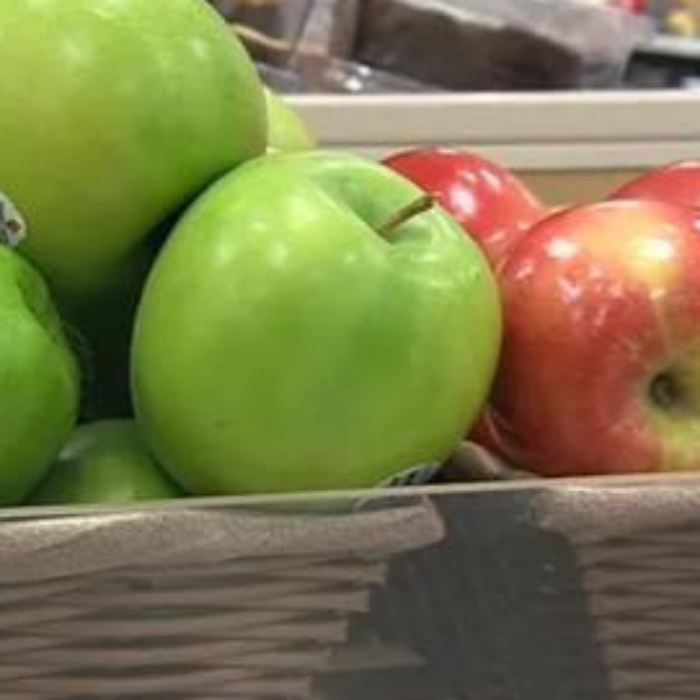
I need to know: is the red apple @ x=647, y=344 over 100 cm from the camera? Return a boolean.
false

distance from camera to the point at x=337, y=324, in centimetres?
68.6 cm

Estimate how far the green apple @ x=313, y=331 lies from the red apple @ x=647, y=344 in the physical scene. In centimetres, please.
9.3 cm

